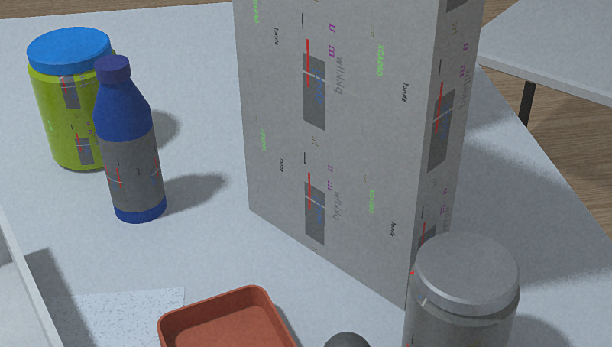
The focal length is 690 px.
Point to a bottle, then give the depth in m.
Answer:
(127, 143), 0.621 m

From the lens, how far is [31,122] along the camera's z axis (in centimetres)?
82.6

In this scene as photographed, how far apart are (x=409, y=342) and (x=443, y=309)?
0.056m

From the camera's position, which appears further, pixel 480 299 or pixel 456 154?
pixel 456 154

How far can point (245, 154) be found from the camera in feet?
2.131

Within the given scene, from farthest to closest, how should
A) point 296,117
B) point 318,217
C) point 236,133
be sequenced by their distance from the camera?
point 236,133 > point 318,217 > point 296,117

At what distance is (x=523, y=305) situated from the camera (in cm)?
58.9

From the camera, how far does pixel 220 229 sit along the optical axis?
0.670 meters

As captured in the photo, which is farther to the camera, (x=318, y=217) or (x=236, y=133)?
(x=236, y=133)

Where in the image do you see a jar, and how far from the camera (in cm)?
(461,298), 45.3 cm

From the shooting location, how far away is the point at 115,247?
25.66 inches

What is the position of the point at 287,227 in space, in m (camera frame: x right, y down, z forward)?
(-0.017, 0.051, 0.656)

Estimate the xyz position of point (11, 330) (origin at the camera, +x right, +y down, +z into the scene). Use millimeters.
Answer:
(-244, 130, 569)

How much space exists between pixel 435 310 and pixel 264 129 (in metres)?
0.230

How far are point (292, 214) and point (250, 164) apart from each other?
2.46 inches

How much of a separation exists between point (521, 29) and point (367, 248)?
1.006 m

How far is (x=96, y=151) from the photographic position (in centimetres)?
73.0

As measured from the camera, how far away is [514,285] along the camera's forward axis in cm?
46.2

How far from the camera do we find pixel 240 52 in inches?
22.92
